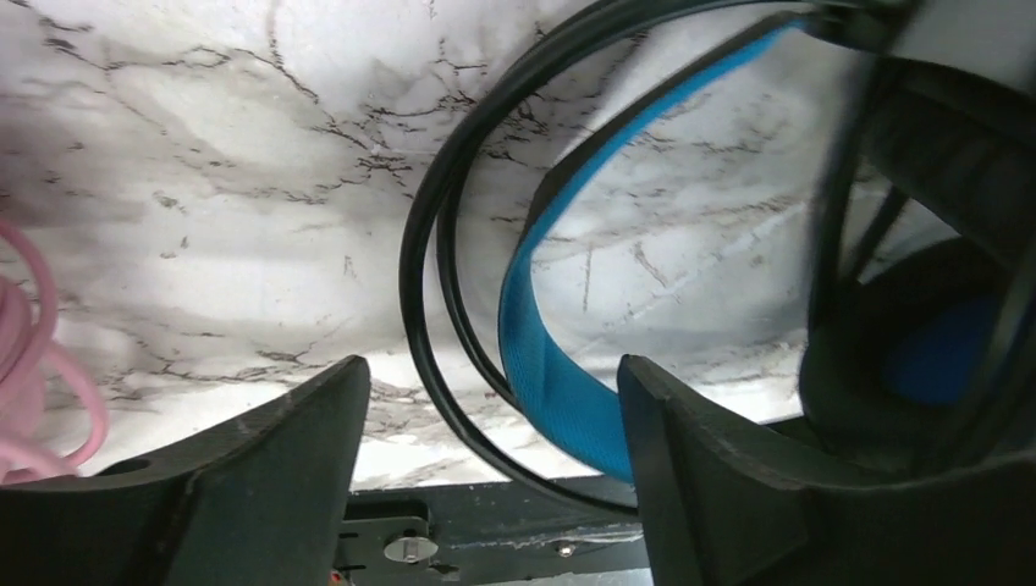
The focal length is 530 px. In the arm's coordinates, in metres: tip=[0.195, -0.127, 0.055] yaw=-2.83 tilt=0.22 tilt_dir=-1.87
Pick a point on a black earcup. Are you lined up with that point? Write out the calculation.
Black earcup: at (875, 408)
Where the gripper would land: (484, 269)
Gap right in the image ~ 0.113 m
Gap up in the image ~ -0.018 m
Image right, in the arm's axes = (cos(yaw), sin(yaw)) = (cos(-2.83), sin(-2.83)) = (-0.952, -0.307)
Image up, in the arm's axes = (-sin(yaw), cos(yaw)) = (0.307, -0.952)
Move = gap right * image right + gap up * image up = 0.113 * (-0.952, -0.307) + (-0.018) * (0.307, -0.952) = (-0.113, -0.018) m
Goal = tip + move = (0.195, -0.127) + (-0.113, -0.018) = (0.082, -0.145) m
Distance to move = sqrt((-0.113)**2 + (-0.018)**2) = 0.114 m
Lined up (within 0.02 m)? 0.114 >= 0.02, so no
